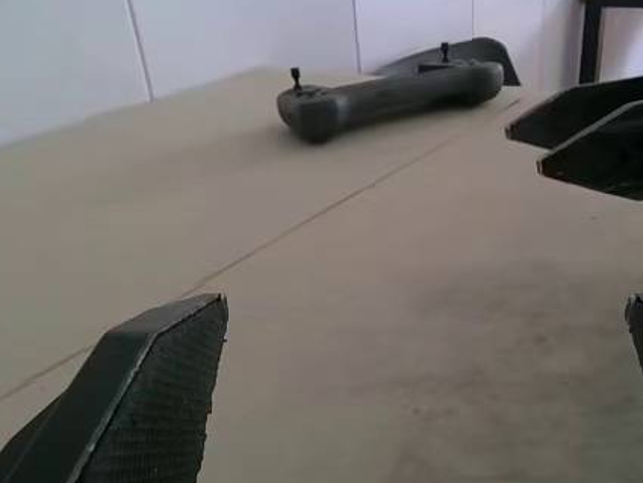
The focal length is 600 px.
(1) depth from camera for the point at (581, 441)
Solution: 18.6 centimetres
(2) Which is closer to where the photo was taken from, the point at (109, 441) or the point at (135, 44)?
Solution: the point at (109, 441)
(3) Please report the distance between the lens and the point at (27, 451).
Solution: 6.3 centimetres
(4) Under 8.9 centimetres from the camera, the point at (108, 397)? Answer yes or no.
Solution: yes
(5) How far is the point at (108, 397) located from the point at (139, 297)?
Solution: 23.9 centimetres
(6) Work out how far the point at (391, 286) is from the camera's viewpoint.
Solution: 27.8 centimetres
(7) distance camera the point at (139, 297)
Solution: 29.7 centimetres
